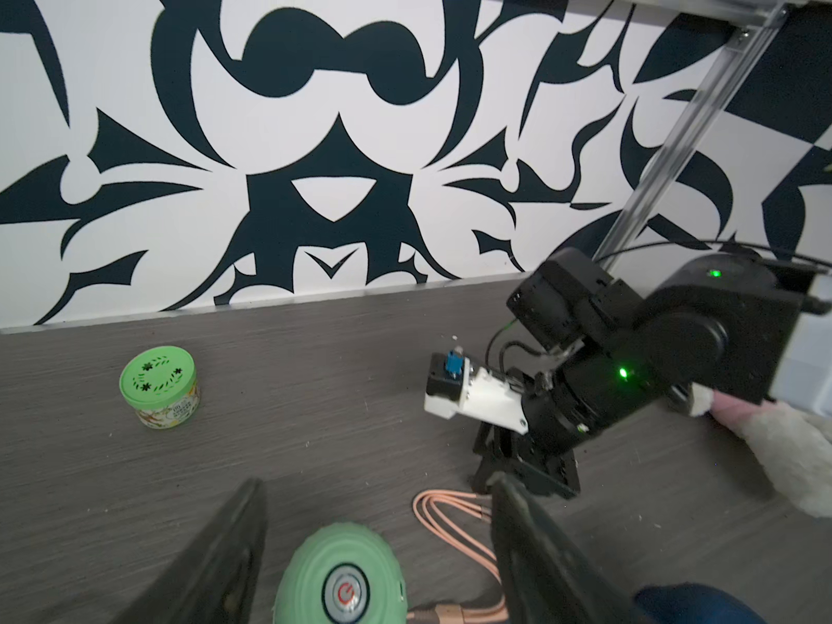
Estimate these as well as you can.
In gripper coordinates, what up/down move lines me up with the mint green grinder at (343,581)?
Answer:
Down 15.2 centimetres.
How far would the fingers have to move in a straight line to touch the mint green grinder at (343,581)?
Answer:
About 16.3 centimetres.
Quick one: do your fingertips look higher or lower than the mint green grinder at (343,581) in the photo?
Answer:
Higher.
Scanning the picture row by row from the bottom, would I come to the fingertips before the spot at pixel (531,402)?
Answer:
Yes.
